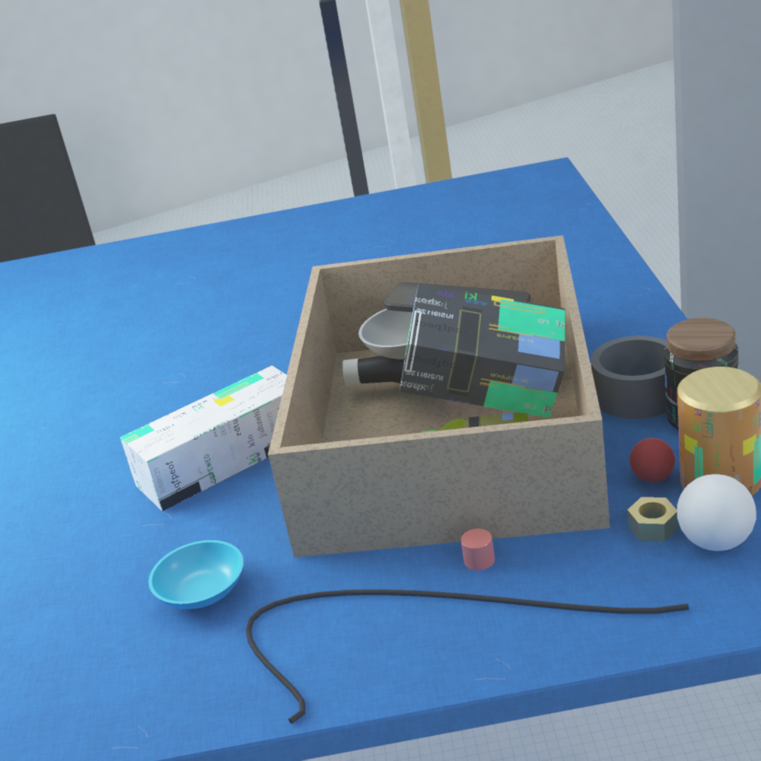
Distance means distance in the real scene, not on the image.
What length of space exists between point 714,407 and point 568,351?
328 millimetres

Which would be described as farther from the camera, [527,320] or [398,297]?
[398,297]

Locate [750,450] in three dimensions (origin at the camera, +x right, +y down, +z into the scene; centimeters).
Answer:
(33.4, 6.3, 103.8)

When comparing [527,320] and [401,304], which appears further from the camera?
[401,304]

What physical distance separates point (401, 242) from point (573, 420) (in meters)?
0.75

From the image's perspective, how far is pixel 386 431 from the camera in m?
1.26

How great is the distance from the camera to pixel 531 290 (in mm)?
1376

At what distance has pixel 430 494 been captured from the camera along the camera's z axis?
3.463ft

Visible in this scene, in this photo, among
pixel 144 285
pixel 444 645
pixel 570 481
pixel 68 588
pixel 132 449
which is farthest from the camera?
pixel 144 285

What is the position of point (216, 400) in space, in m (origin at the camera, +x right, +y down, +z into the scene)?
(-0.179, 0.022, 1.254)

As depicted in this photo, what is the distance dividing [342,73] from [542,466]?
1433 mm

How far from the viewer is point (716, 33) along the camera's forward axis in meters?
2.33

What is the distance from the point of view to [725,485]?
3.235 feet

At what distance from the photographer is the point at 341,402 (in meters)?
1.33

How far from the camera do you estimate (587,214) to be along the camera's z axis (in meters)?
1.69

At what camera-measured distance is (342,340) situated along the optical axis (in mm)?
1424

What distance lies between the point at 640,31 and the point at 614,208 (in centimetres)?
154.4
